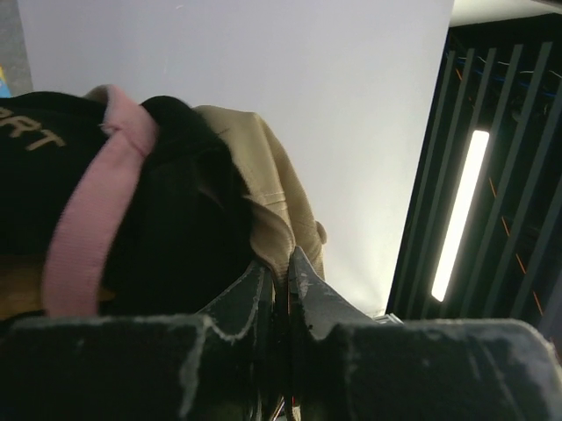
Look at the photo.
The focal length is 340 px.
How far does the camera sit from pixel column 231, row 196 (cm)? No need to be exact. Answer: It's 14cm away.
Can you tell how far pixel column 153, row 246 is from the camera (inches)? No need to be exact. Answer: The camera is 5in from pixel column 153, row 246.
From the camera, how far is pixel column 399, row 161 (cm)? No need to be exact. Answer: About 100cm from the camera.
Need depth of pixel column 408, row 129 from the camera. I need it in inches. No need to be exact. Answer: The camera is 38in from pixel column 408, row 129.
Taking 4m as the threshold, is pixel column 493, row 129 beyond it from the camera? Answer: no
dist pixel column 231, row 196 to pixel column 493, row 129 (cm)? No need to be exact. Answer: Straight line: 234cm.
